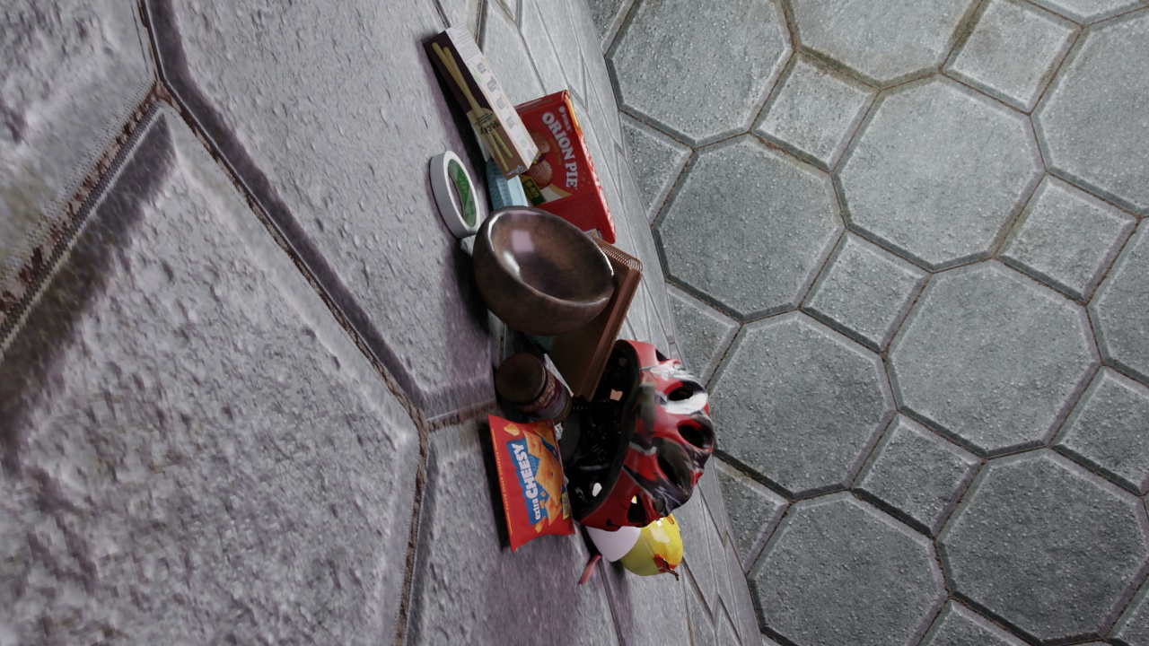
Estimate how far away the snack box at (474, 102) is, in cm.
102.6
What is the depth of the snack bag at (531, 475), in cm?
84.6
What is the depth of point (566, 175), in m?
1.20
